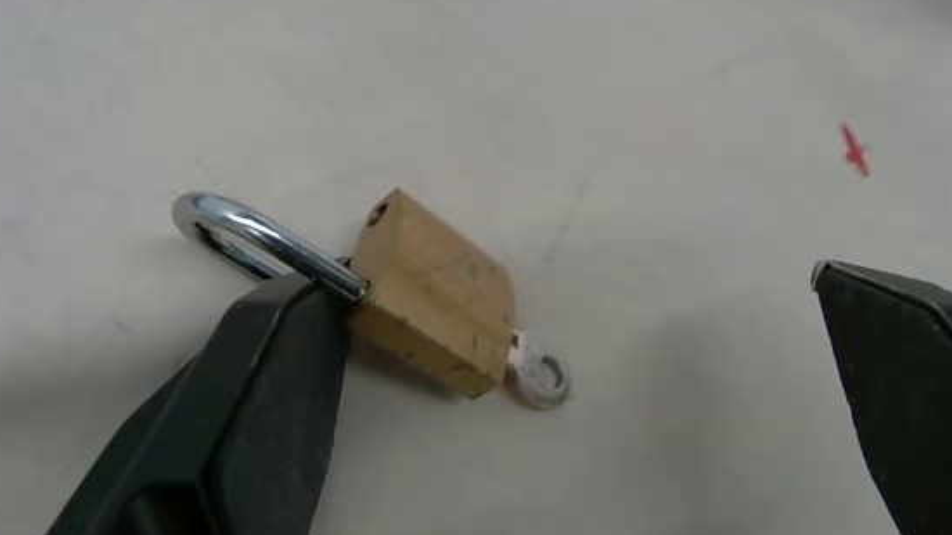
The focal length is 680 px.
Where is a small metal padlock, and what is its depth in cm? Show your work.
Pixel: (433, 298)
Edges: (353, 331), (423, 207)
Size in the image = √((423 - 353)² + (331 - 207)²) = 142 px
True size ≈ 2.0 cm
Depth = focal length × true size / size in the image = 680 × 2.0 / 142 = 9.6 cm
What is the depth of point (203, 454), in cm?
5.8
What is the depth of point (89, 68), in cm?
10.2
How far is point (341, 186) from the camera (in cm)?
10.9
